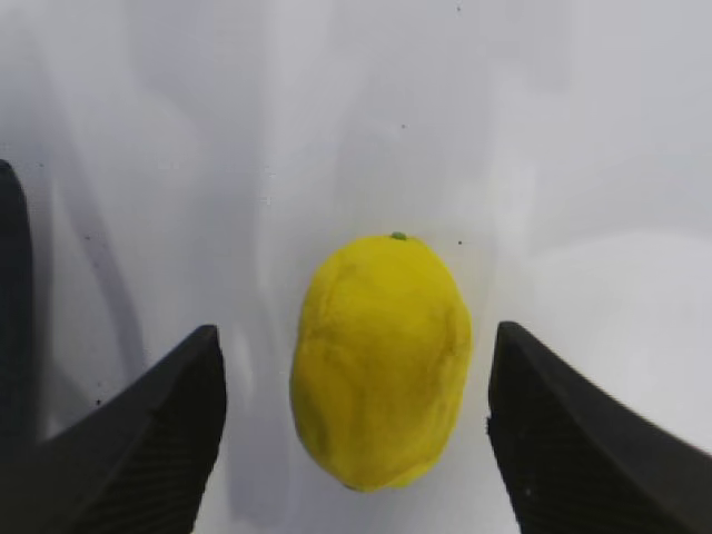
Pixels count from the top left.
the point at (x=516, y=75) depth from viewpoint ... 16 cm.
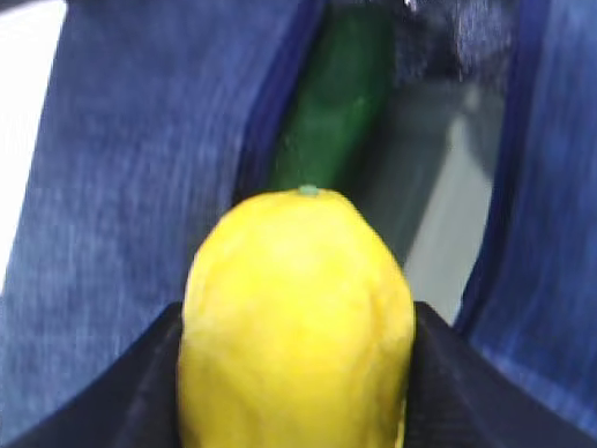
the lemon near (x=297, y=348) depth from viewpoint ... 9 cm.
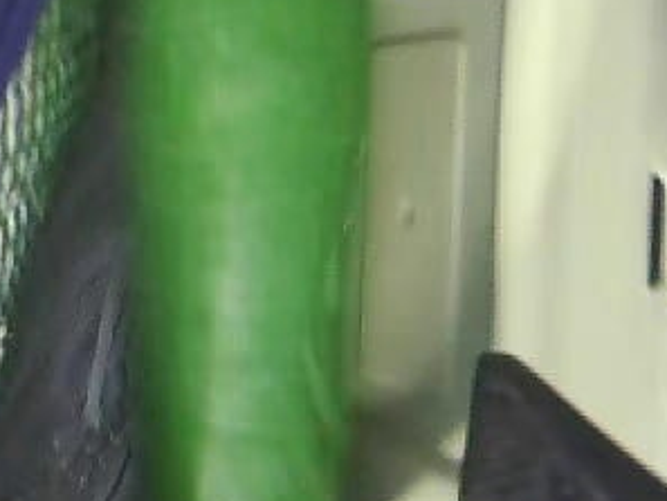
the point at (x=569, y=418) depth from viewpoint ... 10 cm.
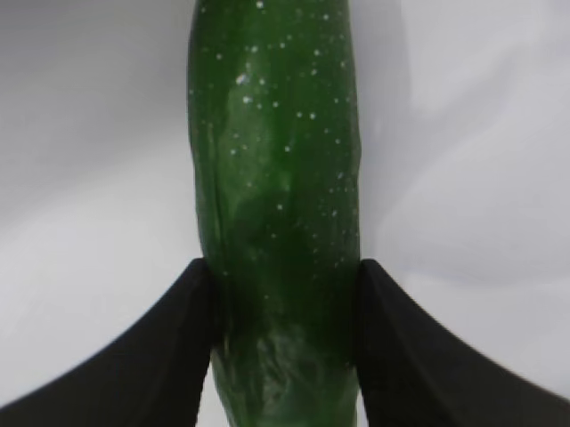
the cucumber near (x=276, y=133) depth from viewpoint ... 9 cm.
